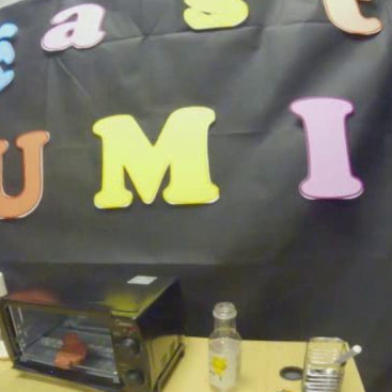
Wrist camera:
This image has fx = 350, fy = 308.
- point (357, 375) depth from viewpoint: 0.513 m
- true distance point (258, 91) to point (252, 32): 0.220 m
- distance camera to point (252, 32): 0.863 m
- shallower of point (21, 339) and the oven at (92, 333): Point (21, 339)
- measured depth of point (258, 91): 0.856 m
